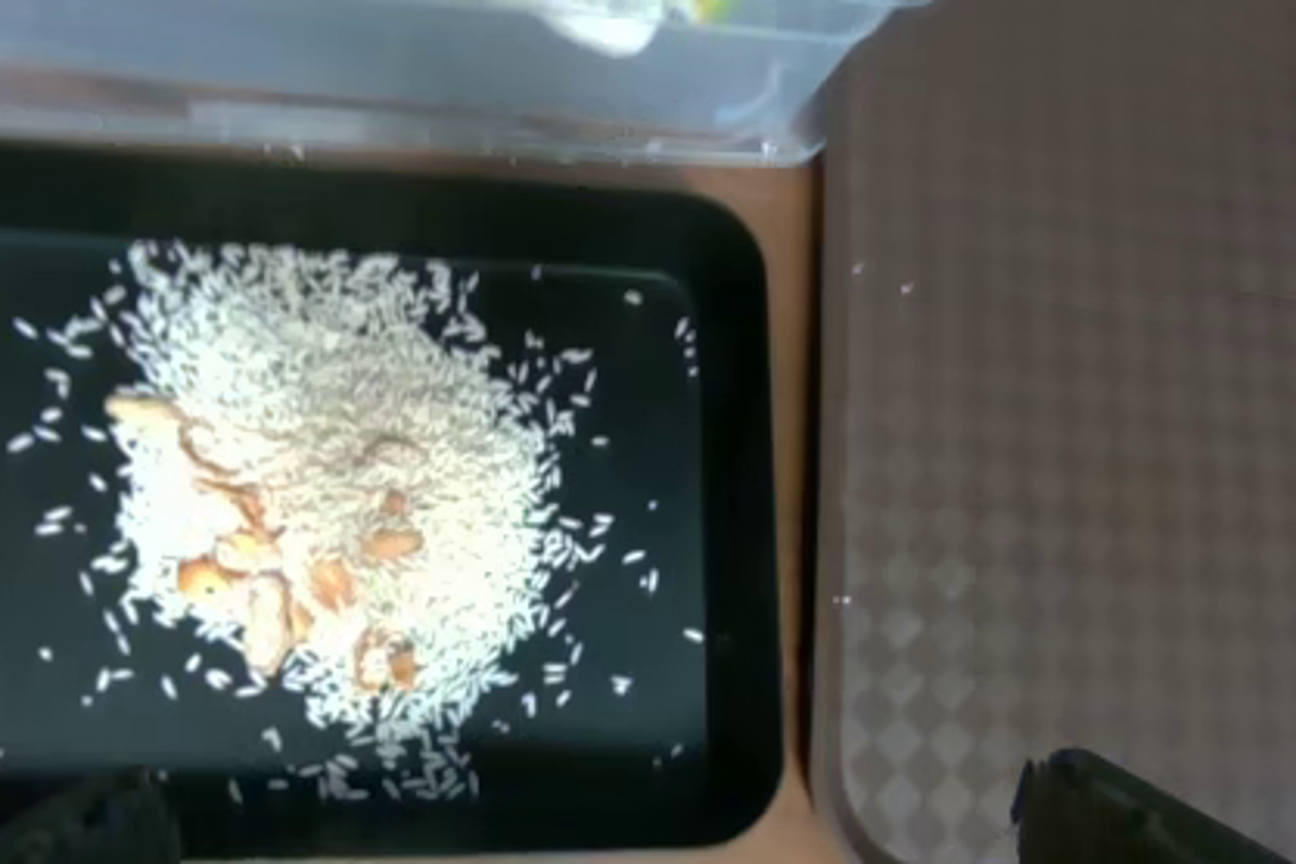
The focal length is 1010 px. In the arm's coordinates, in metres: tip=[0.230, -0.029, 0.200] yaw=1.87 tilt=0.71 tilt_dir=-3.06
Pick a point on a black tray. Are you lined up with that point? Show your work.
Black tray: pixel (644, 769)
Where the gripper would land, going straight down: (450, 733)
Offset right in the image: about 0.058 m
Offset up in the image: about -0.009 m
Image right, in the arm's axes = (cos(yaw), sin(yaw)) = (cos(1.87), sin(1.87)) = (-0.295, 0.956)
Image up, in the arm's axes = (-sin(yaw), cos(yaw)) = (-0.956, -0.295)
Move = offset right * image right + offset up * image up = 0.058 * (-0.295, 0.956) + (-0.009) * (-0.956, -0.295) = (-0.009, 0.058) m
New position = tip + move = (0.230, -0.029) + (-0.009, 0.058) = (0.221, 0.029) m
Distance to move = sqrt((-0.009)^2 + 0.058^2) = 0.059 m
Lined up (within 0.02 m)? 0.059 >= 0.02, so no
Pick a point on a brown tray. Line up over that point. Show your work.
Brown tray: pixel (1194, 405)
Where the gripper would land, going straight down: (450, 733)
Offset right in the image: about 0.261 m
Offset up in the image: about 0.115 m
Image right, in the arm's axes = (cos(yaw), sin(yaw)) = (cos(1.87), sin(1.87)) = (-0.295, 0.956)
Image up, in the arm's axes = (-sin(yaw), cos(yaw)) = (-0.956, -0.295)
Move = offset right * image right + offset up * image up = 0.261 * (-0.295, 0.956) + 0.115 * (-0.956, -0.295) = (-0.187, 0.216) m
New position = tip + move = (0.230, -0.029) + (-0.187, 0.216) = (0.043, 0.187) m
Distance to move = sqrt((-0.187)^2 + 0.216^2) = 0.286 m
Lined up already (within 0.02 m)? 0.286 >= 0.02, so no
